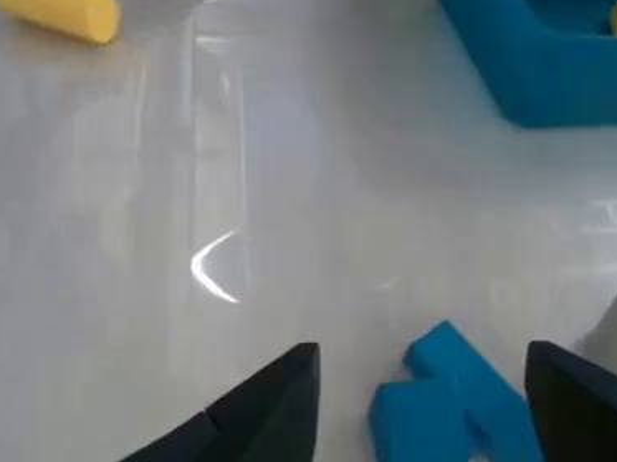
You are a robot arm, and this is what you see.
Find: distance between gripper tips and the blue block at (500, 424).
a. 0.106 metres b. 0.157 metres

a

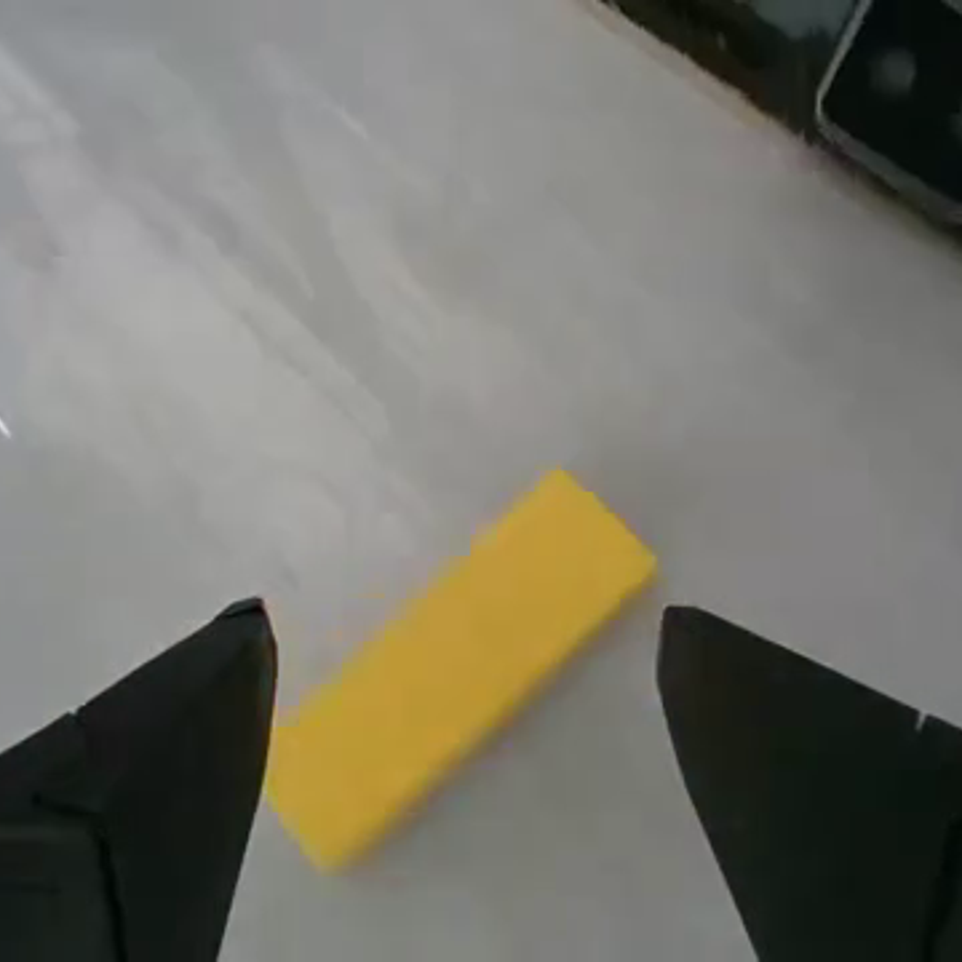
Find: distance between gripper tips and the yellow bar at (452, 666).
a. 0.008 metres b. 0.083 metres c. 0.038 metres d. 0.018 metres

b

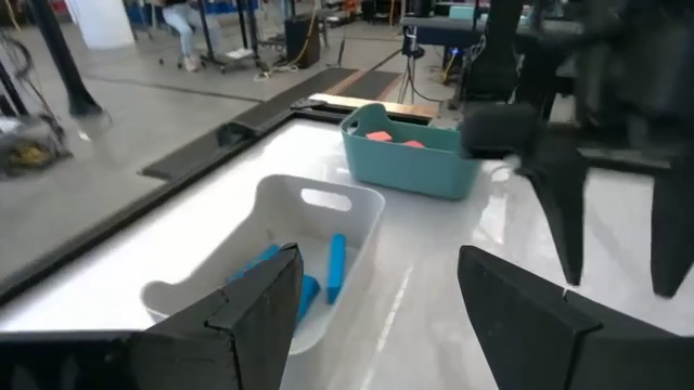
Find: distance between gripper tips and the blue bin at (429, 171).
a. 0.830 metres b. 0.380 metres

b

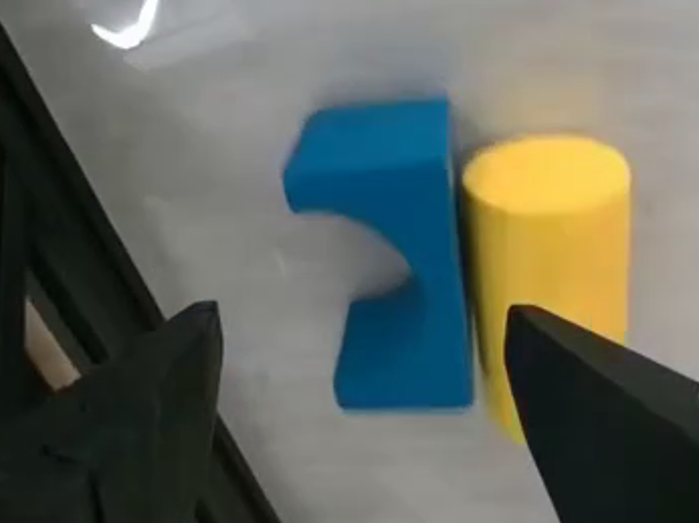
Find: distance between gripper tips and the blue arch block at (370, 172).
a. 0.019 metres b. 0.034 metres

b

